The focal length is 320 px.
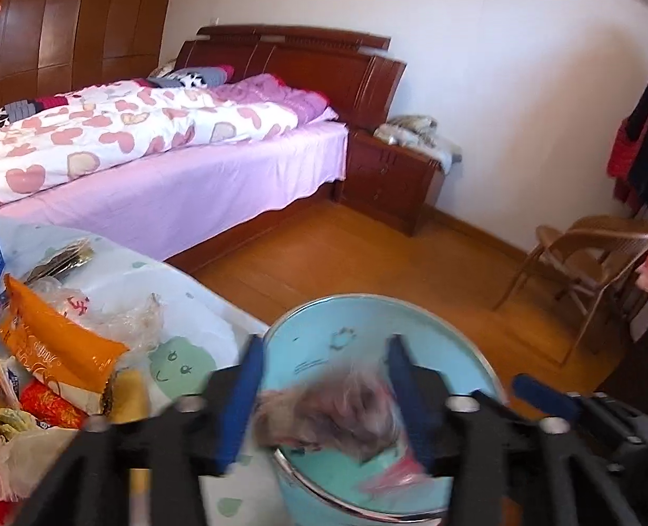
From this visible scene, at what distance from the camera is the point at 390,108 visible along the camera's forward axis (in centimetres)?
191.1

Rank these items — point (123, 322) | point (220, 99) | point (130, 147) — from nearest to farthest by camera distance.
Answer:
point (123, 322) < point (130, 147) < point (220, 99)

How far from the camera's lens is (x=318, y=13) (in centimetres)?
183.7

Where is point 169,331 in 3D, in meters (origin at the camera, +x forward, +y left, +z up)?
(0.215, 0.113, -0.050)

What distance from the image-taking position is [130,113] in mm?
895

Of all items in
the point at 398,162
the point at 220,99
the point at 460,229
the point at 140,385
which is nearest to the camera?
the point at 140,385

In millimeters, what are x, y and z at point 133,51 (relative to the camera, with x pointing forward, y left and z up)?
(2441, 2012, 2233)

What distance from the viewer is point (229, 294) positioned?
3.774 feet

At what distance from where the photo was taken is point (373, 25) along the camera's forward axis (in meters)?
1.71

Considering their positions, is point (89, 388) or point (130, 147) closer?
point (89, 388)

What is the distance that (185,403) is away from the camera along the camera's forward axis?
75 millimetres

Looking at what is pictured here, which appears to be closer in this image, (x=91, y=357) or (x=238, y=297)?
(x=91, y=357)

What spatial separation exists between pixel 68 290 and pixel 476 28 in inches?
86.06

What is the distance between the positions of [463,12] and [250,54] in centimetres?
151.9

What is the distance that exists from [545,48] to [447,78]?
68.5 centimetres

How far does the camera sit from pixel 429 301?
1.35 metres

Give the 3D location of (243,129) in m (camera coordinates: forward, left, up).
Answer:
(1.154, 0.311, 0.514)

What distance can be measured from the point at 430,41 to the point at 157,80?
5.718 ft

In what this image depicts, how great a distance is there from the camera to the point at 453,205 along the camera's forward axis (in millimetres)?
1987

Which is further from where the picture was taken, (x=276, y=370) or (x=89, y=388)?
(x=276, y=370)

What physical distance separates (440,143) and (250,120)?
3.568 ft

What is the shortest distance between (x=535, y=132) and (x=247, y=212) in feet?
5.52

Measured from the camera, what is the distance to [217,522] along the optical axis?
4.73 inches
